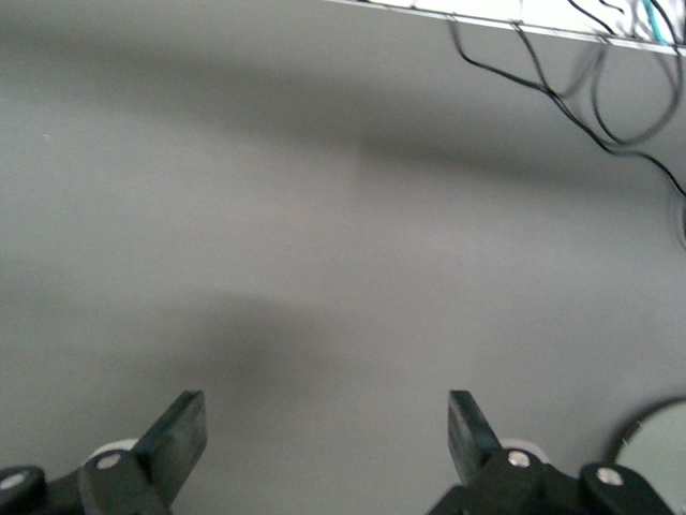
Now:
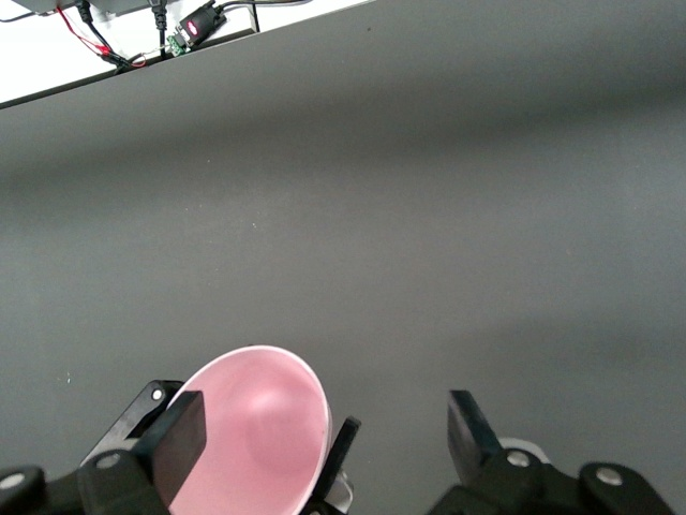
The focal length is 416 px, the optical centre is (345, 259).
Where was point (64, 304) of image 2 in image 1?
out of view
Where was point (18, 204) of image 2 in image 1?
out of view
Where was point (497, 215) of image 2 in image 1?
[249, 202]
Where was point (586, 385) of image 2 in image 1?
[271, 365]
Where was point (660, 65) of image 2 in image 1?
[403, 131]
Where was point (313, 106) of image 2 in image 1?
[133, 53]
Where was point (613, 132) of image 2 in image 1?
[355, 169]
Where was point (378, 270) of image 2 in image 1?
[140, 215]
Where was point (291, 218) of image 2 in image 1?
[81, 143]
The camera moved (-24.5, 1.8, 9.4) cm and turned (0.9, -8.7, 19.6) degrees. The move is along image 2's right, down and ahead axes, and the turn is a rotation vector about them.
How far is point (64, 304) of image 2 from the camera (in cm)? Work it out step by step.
Same point in image 1: out of view, so can't triangulate
Depth: about 63.0 cm
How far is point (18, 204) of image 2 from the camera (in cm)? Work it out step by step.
Same point in image 1: out of view, so can't triangulate
Depth: about 63.5 cm
